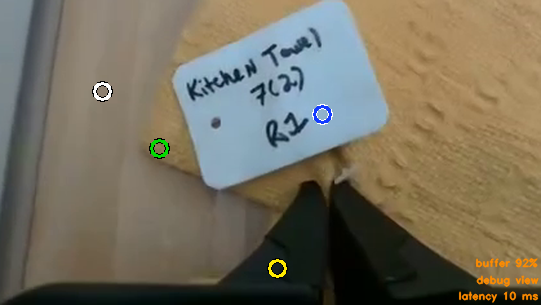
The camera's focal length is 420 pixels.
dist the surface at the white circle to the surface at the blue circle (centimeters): 6.9
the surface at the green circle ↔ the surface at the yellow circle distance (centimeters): 6.6
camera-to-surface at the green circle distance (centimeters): 11.9
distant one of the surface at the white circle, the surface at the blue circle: surface at the white circle
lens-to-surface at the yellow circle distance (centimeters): 6.5
